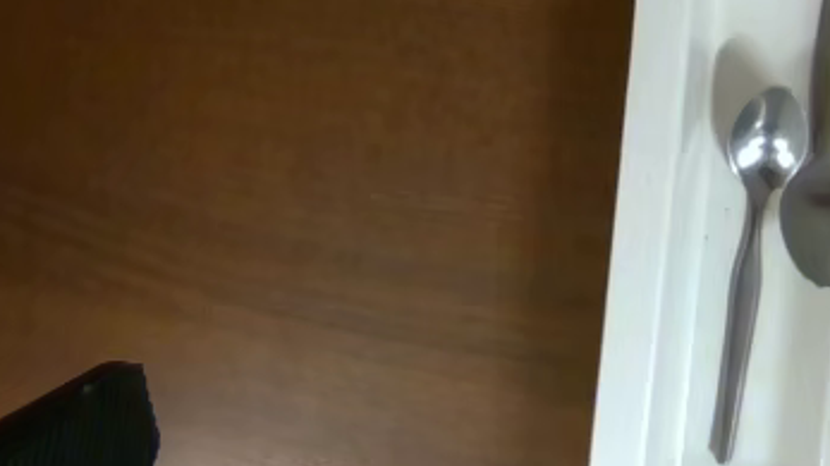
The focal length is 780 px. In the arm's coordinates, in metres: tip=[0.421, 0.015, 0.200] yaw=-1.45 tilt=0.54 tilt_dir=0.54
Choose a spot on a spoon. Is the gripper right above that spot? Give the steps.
Spoon: pixel (766, 149)
Going straight down, the gripper lands at: (635, 248)
Offset right in the picture ~ 0.041 m
Offset up in the picture ~ 0.032 m
Picture right, in the arm's axes = (cos(yaw), sin(yaw)) = (cos(-1.45), sin(-1.45)) = (0.121, -0.993)
Picture up, in the arm's axes = (-sin(yaw), cos(yaw)) = (0.993, 0.121)
Move = offset right * picture right + offset up * picture up = 0.041 * (0.121, -0.993) + 0.032 * (0.993, 0.121) = (0.037, -0.037) m
New position = tip + move = (0.421, 0.015) + (0.037, -0.037) = (0.458, -0.022) m
Distance to move = sqrt(0.037**2 + (-0.037)**2) = 0.052 m
Lined up (within 0.02 m)? 0.052 >= 0.02, so no
